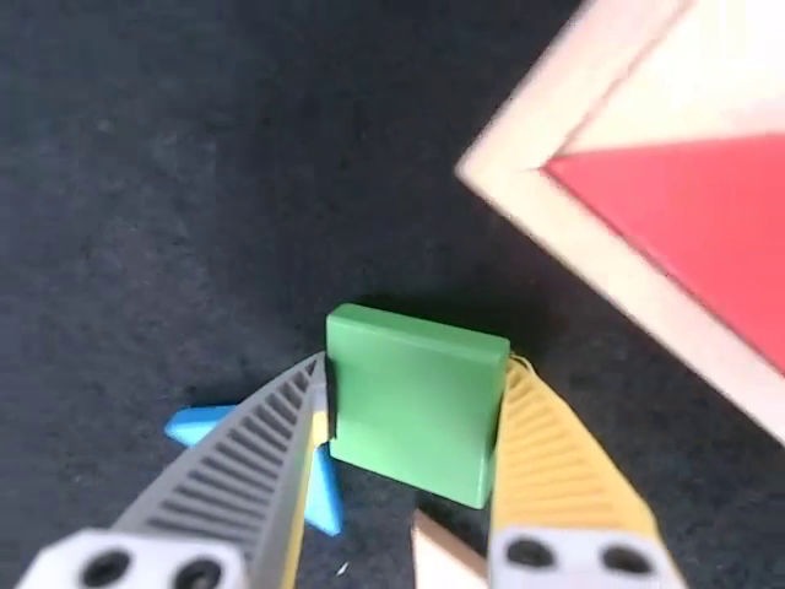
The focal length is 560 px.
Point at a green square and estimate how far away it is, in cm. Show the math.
Location: (417, 401)
Endpoints: (333, 388), (496, 424)
Size in the image = sqrt((496 - 333)^2 + (424 - 388)^2) = 167 px
Real size ≈ 3.3 cm
Distance from the camera = focal length * real size / size in the image = 560 * 3.3 / 167 = 11.1 cm
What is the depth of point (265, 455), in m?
0.093
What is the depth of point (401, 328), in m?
0.106
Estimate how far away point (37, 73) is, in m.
0.100
